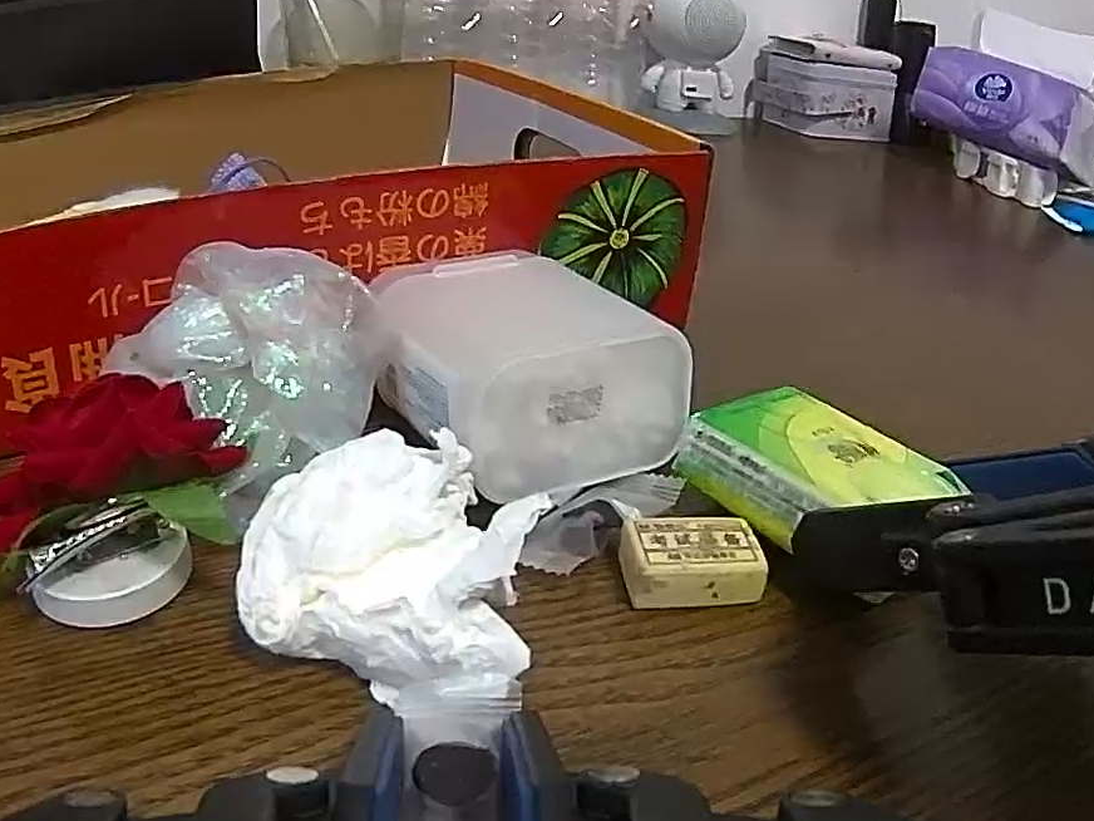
(1) Dragging the crumpled tissue to the left in the image: toward the centre or away from the centre?
Solution: Away from the centre.
(2) From the camera's view, which side of the iridescent wrapper faces away from the small yellow block located at (693,563), left or right, so a sideways reach there won't hit the small yellow block located at (693,563)?
Solution: Left.
(3) If a robot told to pick up whichever of the red rose located at (126,447) or the crumpled tissue is on the left grabbed the wrong one, which did it grab?
Solution: The crumpled tissue.
(4) From the camera's spot, on which side of the small yellow block located at (693,563) should I tell someone to look for the red rose located at (126,447), left or right?
Solution: Left.
(5) If the photo were flipped vertically, which side would the iridescent wrapper be on, left or right?
Solution: Left.
(6) In OpenGL-style texture coordinates with v = 0 at the bottom of the image, which has the smaller v, the iridescent wrapper or the crumpled tissue?
Solution: The crumpled tissue.
